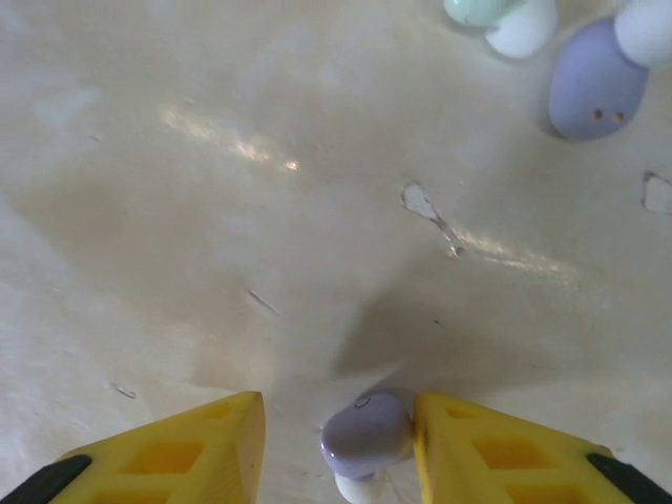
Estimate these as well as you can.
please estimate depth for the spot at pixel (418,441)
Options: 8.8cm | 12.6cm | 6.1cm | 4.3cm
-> 8.8cm
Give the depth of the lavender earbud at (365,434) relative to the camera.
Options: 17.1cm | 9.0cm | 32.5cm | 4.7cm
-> 9.0cm
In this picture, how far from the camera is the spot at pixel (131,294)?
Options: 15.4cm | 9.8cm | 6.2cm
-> 9.8cm
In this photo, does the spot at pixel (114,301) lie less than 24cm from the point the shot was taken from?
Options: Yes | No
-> Yes
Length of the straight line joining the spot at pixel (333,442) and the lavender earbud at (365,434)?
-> 0.7cm.
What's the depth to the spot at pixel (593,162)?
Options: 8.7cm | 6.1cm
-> 8.7cm
